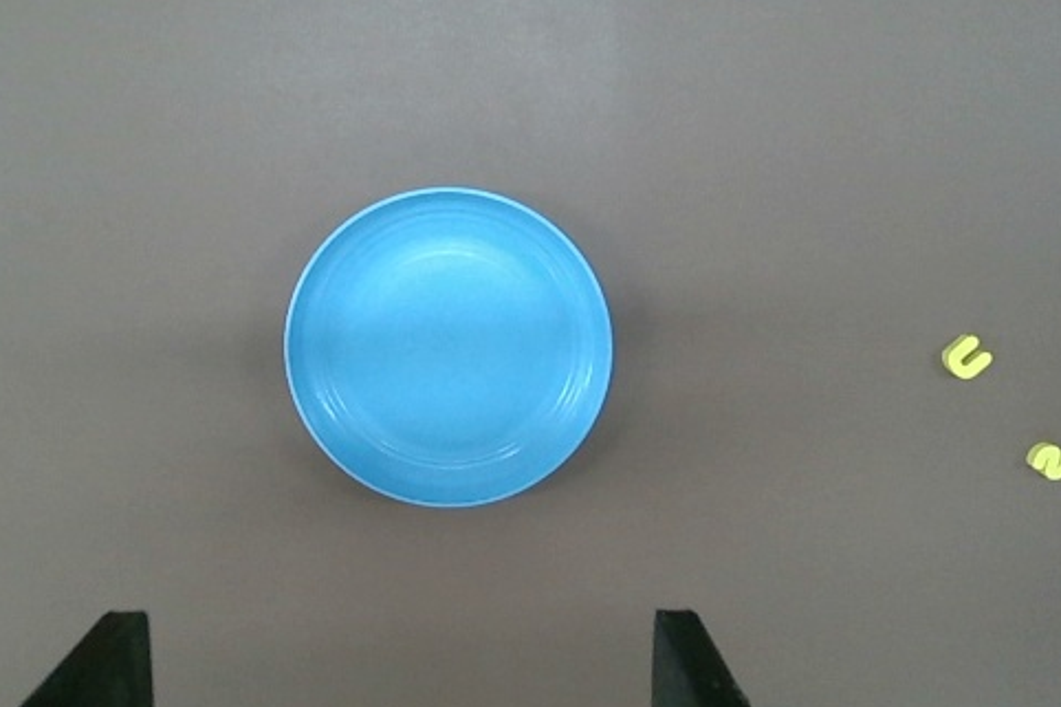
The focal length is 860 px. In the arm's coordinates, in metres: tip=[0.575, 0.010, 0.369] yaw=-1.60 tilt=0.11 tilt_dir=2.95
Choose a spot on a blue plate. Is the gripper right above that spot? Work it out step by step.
Blue plate: at (447, 331)
Where the gripper would land: (451, 290)
Offset right in the image: about -0.002 m
Offset up in the image: about -0.025 m
Image right, in the arm's axes = (cos(yaw), sin(yaw)) = (cos(-1.60), sin(-1.60)) = (-0.029, -1.000)
Image up, in the arm's axes = (-sin(yaw), cos(yaw)) = (1.000, -0.029)
Move = offset right * image right + offset up * image up = -0.002 * (-0.029, -1.000) + (-0.025) * (1.000, -0.029) = (-0.025, 0.003) m
Goal = tip + move = (0.575, 0.010) + (-0.025, 0.003) = (0.550, 0.013) m
Length of the move = sqrt((-0.025)^2 + 0.003^2) = 0.025 m
Lined up (within 0.02 m)? 0.025 >= 0.02, so no
